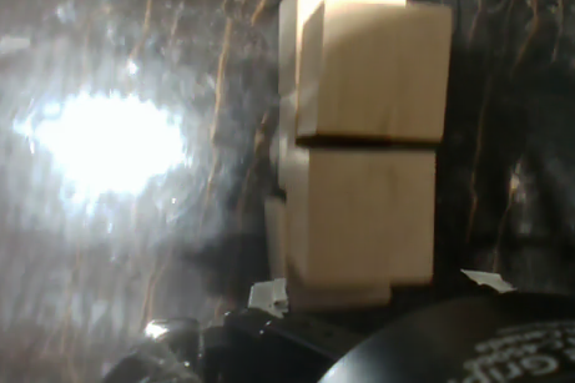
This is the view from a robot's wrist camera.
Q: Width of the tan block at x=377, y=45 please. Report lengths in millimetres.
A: 58 mm
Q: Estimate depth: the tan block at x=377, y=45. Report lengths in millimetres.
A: 205 mm
